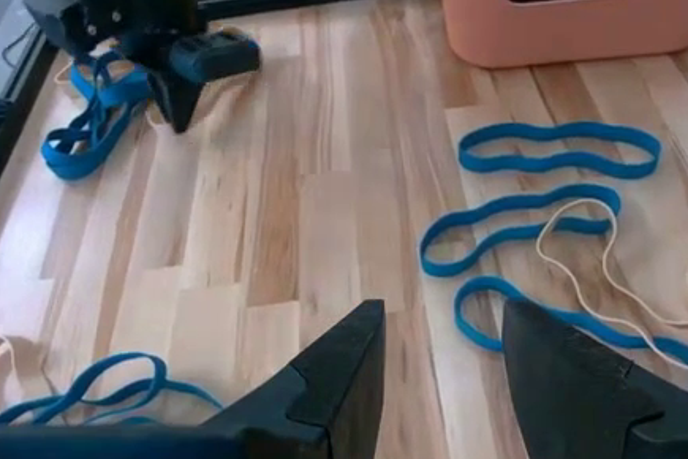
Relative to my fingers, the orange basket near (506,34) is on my right.
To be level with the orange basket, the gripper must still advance 378 mm.
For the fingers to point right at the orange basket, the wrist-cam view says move up.
